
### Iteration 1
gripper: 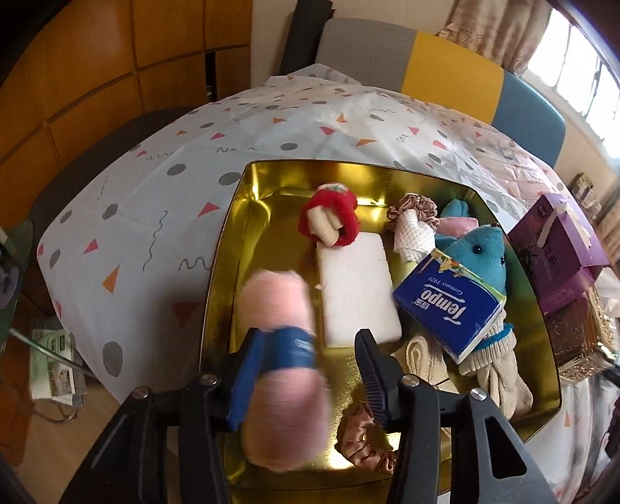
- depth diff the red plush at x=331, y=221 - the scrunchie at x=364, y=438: 0.045 m

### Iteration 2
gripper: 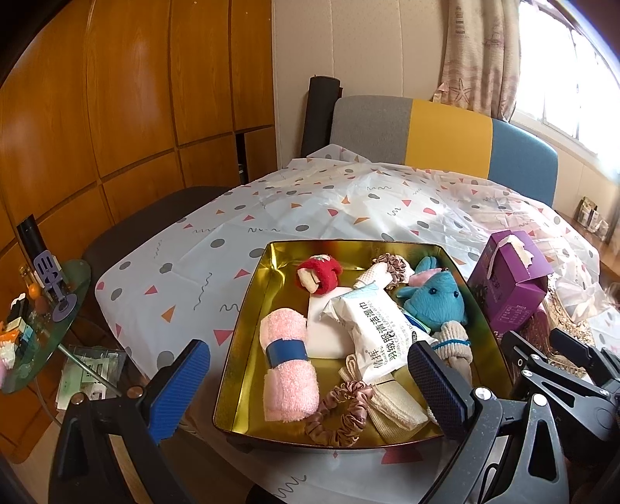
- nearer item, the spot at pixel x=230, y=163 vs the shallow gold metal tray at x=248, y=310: the shallow gold metal tray at x=248, y=310
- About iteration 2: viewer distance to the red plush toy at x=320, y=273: 0.278 m
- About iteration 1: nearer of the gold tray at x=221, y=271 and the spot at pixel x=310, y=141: the gold tray at x=221, y=271
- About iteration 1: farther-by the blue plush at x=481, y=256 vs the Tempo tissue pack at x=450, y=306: 0.026 m
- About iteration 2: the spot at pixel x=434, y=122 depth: 0.768 m
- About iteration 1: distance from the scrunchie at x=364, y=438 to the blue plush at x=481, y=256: 0.168 m
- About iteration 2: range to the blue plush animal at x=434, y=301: 0.241 m
